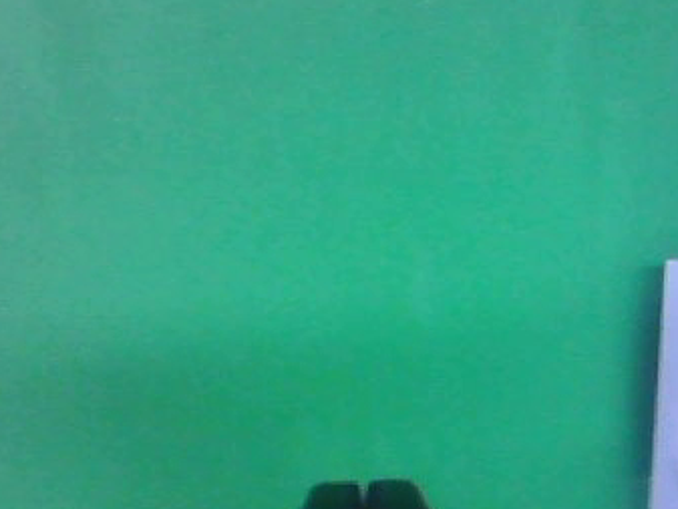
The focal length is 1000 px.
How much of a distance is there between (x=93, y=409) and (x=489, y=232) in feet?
0.365

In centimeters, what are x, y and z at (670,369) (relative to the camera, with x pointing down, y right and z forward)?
(3.1, 9.1, 27.3)

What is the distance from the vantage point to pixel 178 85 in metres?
0.235

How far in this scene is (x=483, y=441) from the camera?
0.275 metres

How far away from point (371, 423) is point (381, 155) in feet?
0.229

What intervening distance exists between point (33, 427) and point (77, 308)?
0.097 feet

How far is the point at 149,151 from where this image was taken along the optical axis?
235 millimetres

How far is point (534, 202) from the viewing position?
271 mm

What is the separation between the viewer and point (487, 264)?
10.58 inches

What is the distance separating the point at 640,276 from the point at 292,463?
0.366ft

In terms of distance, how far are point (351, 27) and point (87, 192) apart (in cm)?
7.4

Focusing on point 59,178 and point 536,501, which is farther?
point 536,501

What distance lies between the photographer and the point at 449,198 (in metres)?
0.263

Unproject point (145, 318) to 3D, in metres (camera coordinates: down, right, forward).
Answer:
(0.015, -0.046, 0.239)

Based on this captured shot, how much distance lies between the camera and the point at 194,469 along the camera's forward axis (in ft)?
0.816

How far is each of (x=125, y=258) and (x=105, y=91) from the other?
0.126 feet

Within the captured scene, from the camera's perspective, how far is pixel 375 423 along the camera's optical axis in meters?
0.263

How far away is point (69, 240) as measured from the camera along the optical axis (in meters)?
0.231

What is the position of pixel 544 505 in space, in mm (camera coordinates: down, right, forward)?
(72, 59, 285)
